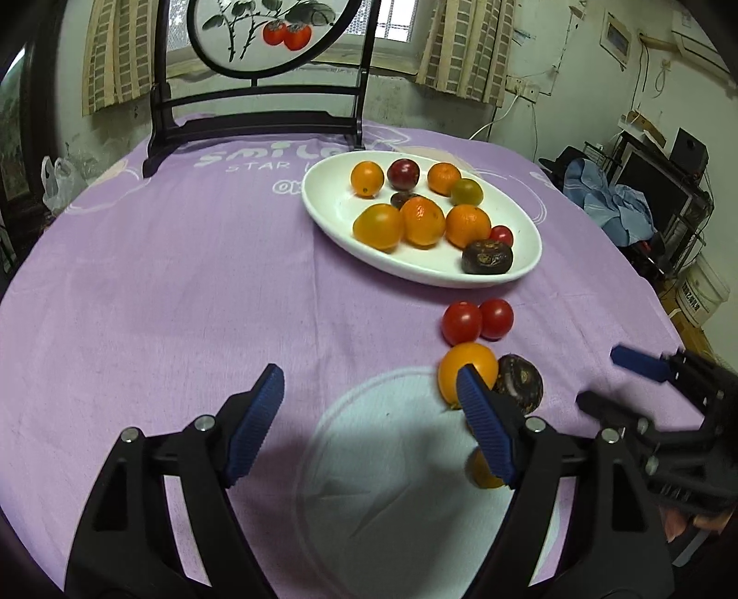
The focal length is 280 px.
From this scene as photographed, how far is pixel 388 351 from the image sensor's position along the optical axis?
17.9 cm

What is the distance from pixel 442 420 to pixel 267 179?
1.009ft

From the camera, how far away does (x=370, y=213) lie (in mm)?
219

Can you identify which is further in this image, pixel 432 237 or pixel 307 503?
pixel 432 237

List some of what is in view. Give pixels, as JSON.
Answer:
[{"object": "white plate", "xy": [322, 207]}, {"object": "window", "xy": [392, 27]}]

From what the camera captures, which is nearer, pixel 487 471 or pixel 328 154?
pixel 487 471

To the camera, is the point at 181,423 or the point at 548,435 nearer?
the point at 548,435

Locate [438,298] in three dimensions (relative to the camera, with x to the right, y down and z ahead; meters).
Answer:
(0.055, 0.004, 0.219)

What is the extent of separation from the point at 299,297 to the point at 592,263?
373 millimetres

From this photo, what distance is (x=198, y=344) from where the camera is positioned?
0.157 meters

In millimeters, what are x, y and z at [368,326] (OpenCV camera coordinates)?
(0, 23, 190)

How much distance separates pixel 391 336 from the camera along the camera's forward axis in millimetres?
188

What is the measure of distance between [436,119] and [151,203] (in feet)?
3.487

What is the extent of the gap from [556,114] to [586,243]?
1.114m

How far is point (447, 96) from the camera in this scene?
0.885 meters

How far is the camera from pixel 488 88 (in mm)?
728

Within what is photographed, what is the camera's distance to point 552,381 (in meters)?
0.178

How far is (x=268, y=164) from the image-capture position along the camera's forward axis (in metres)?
0.330
